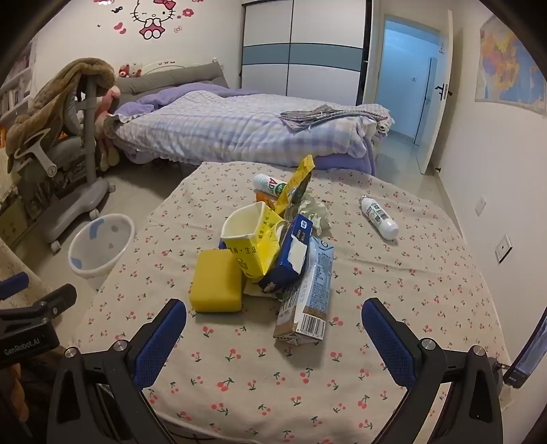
Operator: Work out which of the surface at (121, 245) and the surface at (343, 308) is closer to the camera.
Robot: the surface at (343, 308)
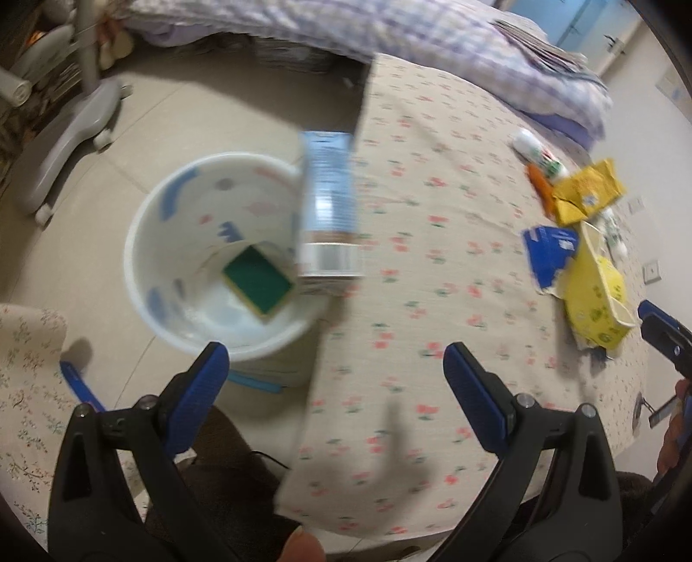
Operator: Work out which of the surface at (316, 273) and the surface at (404, 151) is closer to the camera.
Robot: the surface at (316, 273)
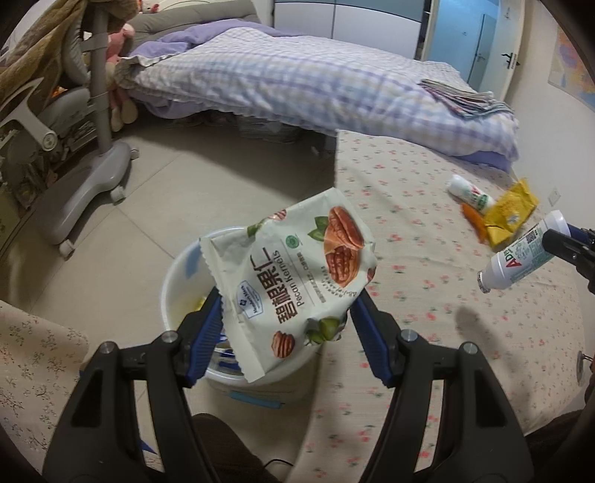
Operator: Work out which of the surface at (200, 258) and the surface at (294, 221) is closer to the camera.
Robot: the surface at (294, 221)
